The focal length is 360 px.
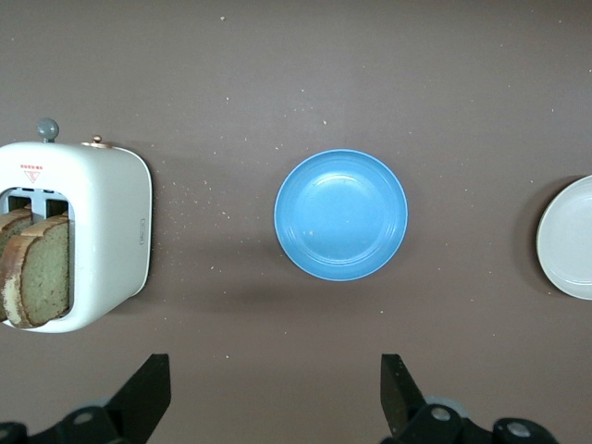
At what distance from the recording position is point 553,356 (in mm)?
595

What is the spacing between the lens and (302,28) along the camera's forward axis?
51.7 cm

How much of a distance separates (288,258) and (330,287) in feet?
0.272

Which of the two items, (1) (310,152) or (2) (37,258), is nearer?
(2) (37,258)

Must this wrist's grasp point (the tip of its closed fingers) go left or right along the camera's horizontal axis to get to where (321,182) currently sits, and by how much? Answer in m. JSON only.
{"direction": "right", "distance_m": 0.044}

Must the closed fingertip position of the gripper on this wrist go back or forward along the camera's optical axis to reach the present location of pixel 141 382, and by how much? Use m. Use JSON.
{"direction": "back", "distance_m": 0.040}

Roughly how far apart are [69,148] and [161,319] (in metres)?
0.306

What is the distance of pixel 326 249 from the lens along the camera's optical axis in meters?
0.558

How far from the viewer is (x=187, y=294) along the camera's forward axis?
22.81 inches

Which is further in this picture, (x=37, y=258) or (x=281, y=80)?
(x=281, y=80)

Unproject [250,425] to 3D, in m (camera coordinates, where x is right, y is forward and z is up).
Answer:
(-0.085, 0.616, -0.344)

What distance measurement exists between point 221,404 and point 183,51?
57.0 cm

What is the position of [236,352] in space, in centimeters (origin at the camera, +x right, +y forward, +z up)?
(-10.5, 59.5, -21.1)

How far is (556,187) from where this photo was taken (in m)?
0.551

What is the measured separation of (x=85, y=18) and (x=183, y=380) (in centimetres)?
58.1

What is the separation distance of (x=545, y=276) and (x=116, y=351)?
71.6 cm

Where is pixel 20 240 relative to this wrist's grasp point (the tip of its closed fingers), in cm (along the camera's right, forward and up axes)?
(-25.7, 17.7, 4.9)

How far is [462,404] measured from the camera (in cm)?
60.9

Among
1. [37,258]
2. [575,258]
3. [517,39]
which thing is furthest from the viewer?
[575,258]

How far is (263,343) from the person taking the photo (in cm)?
59.2

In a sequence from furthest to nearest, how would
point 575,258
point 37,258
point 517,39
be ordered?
1. point 575,258
2. point 517,39
3. point 37,258

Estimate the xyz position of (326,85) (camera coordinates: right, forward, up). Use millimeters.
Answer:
(40, 529, 208)

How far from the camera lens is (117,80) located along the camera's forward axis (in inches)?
20.79

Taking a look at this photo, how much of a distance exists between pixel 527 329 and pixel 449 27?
0.493 m

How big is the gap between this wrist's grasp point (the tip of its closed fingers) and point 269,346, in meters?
0.452

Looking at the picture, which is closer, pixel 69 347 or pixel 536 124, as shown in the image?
pixel 536 124

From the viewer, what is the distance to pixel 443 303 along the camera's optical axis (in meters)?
0.581
